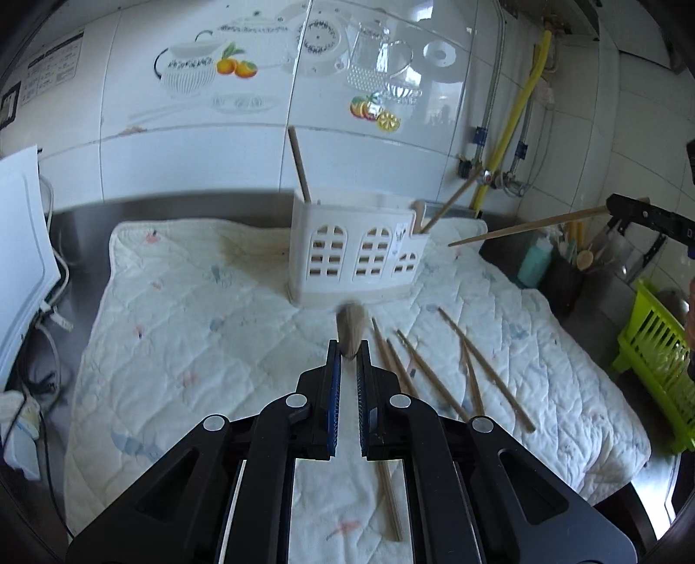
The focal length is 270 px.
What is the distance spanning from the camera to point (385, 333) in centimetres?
33.7

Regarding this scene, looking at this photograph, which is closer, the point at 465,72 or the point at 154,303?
the point at 154,303

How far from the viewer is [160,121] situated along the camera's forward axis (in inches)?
10.93

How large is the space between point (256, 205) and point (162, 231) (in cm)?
16.3

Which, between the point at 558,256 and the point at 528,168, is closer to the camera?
the point at 558,256

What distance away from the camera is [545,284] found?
53.1 cm

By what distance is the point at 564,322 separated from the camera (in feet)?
1.494

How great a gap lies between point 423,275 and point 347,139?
283 mm

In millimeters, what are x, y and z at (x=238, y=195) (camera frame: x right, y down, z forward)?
(-177, -134, 382)

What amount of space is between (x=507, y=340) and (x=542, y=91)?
2.092ft

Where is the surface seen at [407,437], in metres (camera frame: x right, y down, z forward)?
(0.016, 0.045, 0.066)

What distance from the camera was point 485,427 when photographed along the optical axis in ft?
0.199

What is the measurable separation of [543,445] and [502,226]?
58.6 cm

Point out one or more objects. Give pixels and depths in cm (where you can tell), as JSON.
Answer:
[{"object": "wooden chopstick", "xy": [349, 328]}, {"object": "green rack", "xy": [656, 360]}, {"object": "quilted mat", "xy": [183, 330], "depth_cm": 27.0}, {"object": "white utensil holder", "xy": [356, 256], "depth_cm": 33.8}]

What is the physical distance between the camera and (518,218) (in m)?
0.662

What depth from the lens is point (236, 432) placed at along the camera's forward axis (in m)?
0.068

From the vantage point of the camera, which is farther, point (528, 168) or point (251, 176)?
point (528, 168)

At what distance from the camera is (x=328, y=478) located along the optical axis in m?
0.173
